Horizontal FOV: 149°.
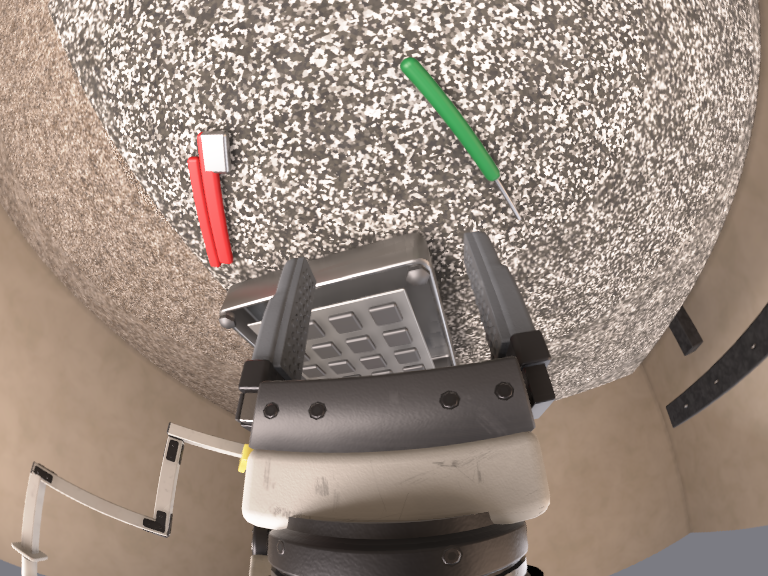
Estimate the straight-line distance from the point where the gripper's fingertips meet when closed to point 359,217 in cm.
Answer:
22.6

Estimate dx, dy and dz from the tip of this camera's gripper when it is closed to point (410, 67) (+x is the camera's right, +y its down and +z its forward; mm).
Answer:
(22, -177, 76)

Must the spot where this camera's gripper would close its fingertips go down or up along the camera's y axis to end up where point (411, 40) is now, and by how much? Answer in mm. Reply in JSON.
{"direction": "up", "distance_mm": 208}

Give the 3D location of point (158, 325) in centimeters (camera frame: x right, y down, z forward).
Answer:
(-175.8, 29.2, 182.9)

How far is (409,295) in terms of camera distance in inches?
17.00

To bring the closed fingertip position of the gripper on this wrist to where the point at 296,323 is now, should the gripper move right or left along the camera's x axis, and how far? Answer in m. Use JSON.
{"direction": "left", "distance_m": 0.034}

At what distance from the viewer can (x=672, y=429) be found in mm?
1963

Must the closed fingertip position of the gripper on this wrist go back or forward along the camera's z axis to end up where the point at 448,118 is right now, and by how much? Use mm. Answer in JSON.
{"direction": "forward", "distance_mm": 112}

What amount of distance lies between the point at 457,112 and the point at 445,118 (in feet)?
0.04

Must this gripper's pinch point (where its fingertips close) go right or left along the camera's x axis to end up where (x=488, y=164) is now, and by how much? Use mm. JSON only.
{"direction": "right", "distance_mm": 107}

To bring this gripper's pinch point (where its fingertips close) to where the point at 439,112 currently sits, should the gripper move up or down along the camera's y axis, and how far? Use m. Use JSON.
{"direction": "up", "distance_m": 0.150}

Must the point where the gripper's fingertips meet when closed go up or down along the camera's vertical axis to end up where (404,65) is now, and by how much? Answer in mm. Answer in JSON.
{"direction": "up", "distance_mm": 179}

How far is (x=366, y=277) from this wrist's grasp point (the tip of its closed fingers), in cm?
27.4

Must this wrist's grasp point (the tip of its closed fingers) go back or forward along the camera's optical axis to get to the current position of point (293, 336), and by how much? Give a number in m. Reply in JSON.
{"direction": "back", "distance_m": 0.028}

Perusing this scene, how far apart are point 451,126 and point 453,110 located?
0.02m

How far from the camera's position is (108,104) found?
0.19m

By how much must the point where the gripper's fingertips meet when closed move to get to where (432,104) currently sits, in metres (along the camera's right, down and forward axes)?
(0.044, -0.156, 0.104)

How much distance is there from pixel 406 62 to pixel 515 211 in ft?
0.71

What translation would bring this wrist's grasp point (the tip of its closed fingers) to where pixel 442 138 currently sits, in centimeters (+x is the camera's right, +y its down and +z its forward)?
(5.9, -14.0, 14.3)

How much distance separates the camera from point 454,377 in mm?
67
